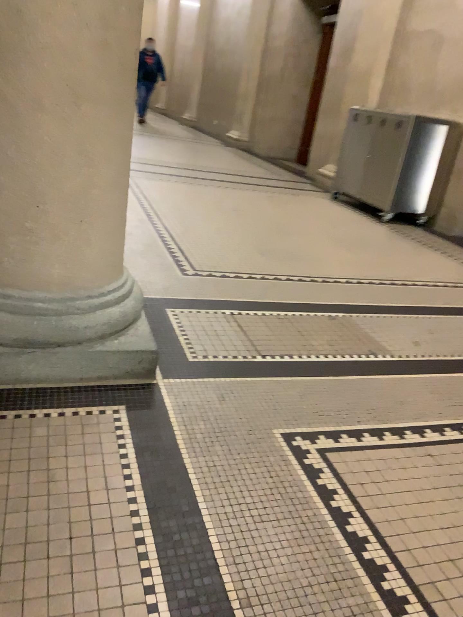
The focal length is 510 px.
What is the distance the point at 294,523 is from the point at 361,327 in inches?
53.5

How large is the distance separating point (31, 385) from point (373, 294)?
2.00m

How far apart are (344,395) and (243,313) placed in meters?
0.71

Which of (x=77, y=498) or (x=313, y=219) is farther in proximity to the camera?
(x=313, y=219)

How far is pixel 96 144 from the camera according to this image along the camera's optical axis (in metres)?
1.51

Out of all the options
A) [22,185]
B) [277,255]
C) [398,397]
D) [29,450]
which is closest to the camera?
[29,450]

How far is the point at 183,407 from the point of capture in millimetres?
1593

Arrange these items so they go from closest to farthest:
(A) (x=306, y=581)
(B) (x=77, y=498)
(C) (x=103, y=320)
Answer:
(A) (x=306, y=581) → (B) (x=77, y=498) → (C) (x=103, y=320)

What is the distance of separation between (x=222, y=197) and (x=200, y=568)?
4.09 meters

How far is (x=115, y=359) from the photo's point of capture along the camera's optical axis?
5.49ft

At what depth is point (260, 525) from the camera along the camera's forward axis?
47.3 inches

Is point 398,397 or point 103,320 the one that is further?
point 398,397

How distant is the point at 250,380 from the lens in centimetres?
181

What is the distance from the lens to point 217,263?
3031mm

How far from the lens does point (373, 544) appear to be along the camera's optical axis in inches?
47.5

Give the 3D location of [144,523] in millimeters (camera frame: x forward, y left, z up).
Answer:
(1146, 192, -494)

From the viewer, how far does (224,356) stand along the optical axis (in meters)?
1.96

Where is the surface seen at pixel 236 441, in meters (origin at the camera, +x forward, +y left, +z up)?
(1.49, -0.02, -0.40)

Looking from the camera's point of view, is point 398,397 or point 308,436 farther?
point 398,397

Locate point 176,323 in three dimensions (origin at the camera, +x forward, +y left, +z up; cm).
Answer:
(217, 23, -9)

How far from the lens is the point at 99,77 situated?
1.43 meters

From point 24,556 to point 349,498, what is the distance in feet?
2.58

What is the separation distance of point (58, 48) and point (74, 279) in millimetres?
663
